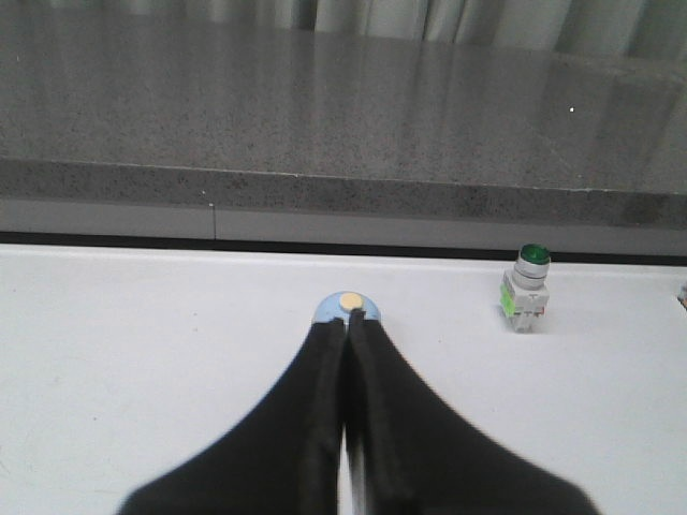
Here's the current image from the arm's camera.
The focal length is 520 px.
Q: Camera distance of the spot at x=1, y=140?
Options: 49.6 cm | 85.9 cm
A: 49.6 cm
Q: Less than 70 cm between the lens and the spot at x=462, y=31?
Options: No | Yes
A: No
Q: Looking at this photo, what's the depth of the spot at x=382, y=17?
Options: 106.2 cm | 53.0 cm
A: 106.2 cm
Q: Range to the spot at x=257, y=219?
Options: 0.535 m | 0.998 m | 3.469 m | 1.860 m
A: 0.535 m
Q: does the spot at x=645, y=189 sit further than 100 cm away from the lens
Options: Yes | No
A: No
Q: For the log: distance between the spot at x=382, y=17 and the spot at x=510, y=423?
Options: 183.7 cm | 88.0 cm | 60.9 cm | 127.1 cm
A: 88.0 cm
